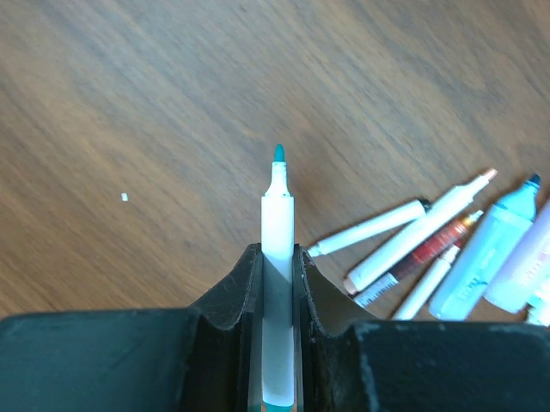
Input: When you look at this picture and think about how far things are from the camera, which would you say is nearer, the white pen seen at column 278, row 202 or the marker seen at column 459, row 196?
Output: The white pen.
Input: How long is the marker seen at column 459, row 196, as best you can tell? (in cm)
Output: 11.5 centimetres.
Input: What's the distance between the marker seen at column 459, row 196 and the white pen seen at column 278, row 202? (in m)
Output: 0.128 metres.
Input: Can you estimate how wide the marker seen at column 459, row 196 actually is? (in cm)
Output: 1.2 centimetres.
